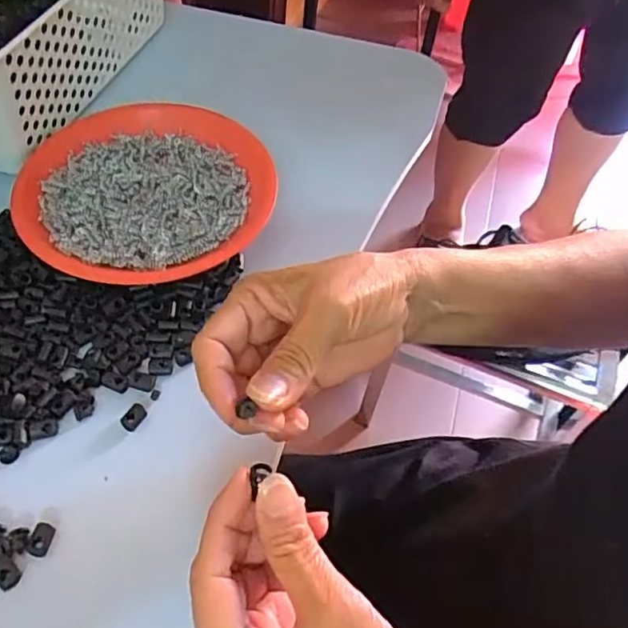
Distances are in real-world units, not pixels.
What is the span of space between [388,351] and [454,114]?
953mm

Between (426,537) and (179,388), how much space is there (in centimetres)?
19.9

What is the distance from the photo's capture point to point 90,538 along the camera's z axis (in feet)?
1.010

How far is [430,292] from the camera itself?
32.1cm

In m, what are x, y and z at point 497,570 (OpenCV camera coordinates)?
(0.103, 0.145, 0.368)

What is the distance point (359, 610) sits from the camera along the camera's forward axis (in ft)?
0.764

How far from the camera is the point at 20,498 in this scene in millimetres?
312

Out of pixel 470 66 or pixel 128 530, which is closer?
pixel 128 530

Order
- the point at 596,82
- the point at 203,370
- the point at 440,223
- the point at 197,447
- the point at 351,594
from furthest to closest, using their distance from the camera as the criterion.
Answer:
1. the point at 440,223
2. the point at 596,82
3. the point at 197,447
4. the point at 203,370
5. the point at 351,594

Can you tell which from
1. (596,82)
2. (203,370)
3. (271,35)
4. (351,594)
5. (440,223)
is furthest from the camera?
(440,223)

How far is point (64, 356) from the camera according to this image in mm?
360

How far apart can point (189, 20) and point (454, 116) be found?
699 millimetres

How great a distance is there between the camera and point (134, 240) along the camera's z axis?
0.414 meters

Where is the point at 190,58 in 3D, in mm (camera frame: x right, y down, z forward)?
(-134, -277, 603)

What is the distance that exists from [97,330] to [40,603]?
15.7cm

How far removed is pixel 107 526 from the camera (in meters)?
0.314

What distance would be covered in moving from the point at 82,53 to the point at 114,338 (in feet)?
0.862

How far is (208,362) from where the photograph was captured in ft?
0.887

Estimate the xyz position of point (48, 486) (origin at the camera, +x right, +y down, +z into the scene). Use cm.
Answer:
(-14.6, 9.4, 31.8)

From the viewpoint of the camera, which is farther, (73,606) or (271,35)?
(271,35)

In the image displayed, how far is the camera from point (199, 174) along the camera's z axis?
460 mm

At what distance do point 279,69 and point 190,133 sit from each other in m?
0.187

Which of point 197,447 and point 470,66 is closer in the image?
point 197,447
